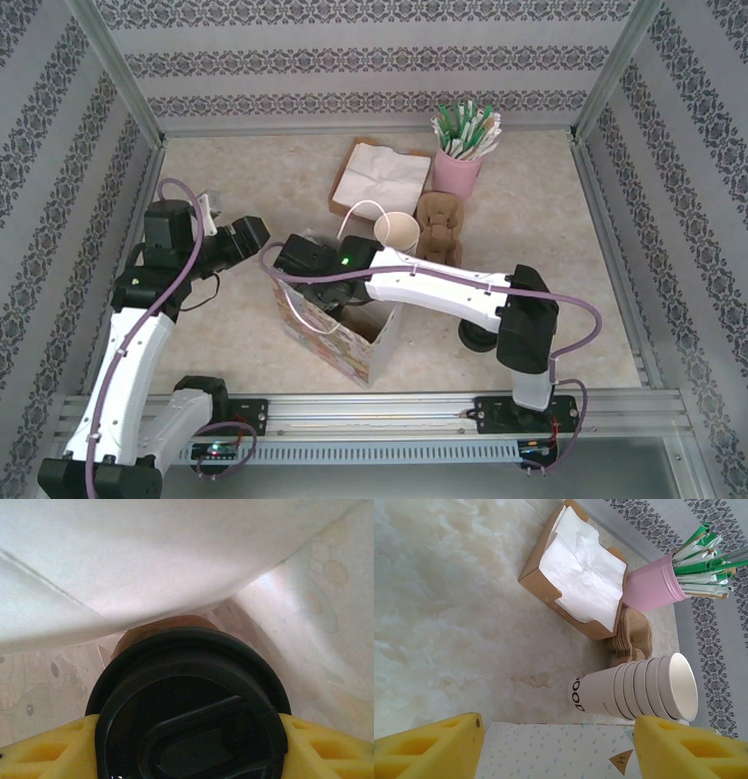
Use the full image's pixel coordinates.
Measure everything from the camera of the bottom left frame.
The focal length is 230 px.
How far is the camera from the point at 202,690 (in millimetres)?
78

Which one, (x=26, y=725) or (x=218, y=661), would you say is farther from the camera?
(x=26, y=725)

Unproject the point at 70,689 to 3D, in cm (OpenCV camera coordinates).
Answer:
(-11.6, 4.7, 22.8)

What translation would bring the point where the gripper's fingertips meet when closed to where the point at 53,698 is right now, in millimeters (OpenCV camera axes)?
(-133, 22, 134)

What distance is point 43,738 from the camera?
73 mm

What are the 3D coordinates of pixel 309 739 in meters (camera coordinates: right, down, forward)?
(0.038, 0.030, 0.070)

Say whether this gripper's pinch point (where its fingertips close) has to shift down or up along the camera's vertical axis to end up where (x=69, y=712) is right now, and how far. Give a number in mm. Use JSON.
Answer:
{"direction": "down", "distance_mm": 36}

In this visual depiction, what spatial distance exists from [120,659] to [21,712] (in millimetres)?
206

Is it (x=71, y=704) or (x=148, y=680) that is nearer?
(x=148, y=680)

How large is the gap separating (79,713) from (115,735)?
17.7cm

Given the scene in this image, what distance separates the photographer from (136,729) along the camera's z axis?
7.9 cm

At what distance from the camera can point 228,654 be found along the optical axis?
0.287ft

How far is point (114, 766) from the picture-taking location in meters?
0.080

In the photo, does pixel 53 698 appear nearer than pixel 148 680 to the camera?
No

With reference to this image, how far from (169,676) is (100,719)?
0.028 meters

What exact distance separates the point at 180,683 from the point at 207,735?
0.020 m

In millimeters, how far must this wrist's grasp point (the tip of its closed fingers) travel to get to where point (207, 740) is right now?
16

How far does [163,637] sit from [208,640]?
0.016 metres

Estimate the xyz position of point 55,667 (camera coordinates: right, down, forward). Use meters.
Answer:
(-0.131, 0.026, 0.227)

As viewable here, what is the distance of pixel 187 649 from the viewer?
0.274ft

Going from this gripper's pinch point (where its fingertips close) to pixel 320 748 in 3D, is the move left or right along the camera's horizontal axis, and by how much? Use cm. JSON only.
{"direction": "right", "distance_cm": 4.0}

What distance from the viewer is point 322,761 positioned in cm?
6.1

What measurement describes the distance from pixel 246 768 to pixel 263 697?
25 millimetres

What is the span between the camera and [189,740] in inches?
3.10

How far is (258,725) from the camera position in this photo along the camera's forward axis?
7.6cm
